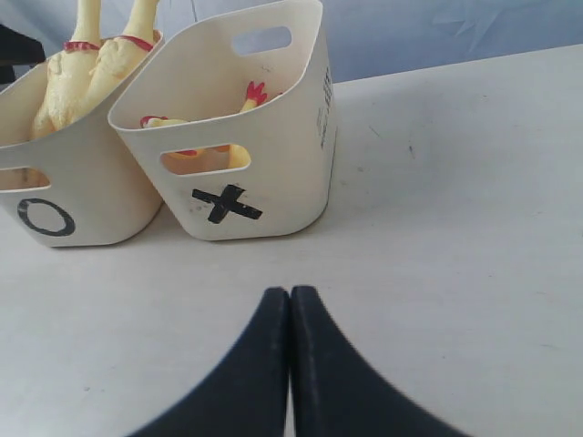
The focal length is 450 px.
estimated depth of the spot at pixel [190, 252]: 44.5 cm
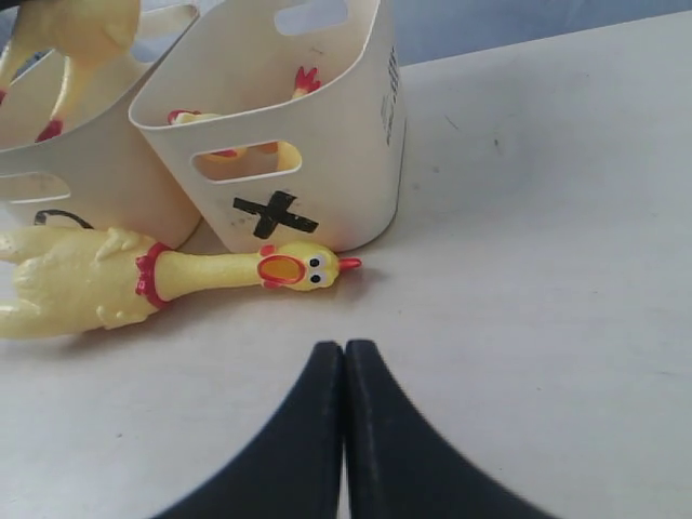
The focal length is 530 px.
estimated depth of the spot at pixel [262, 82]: 55.3 cm
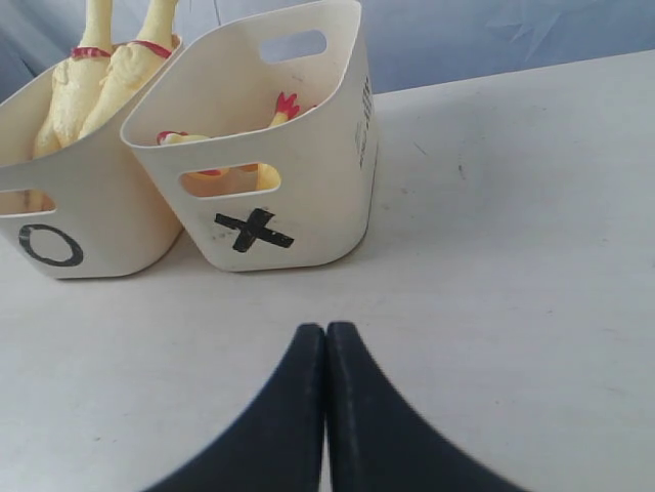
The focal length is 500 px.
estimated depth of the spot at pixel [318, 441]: 7.6 cm
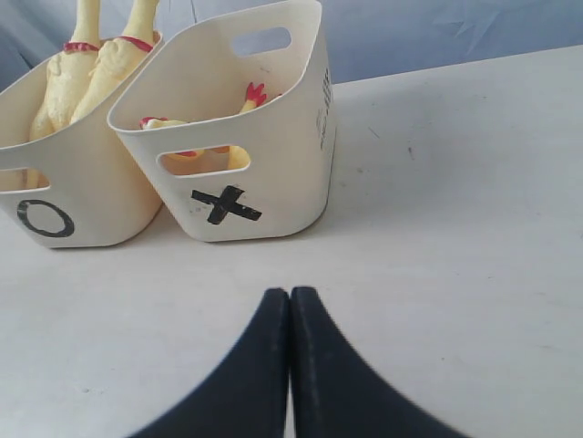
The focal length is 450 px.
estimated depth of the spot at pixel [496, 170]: 42.2 cm
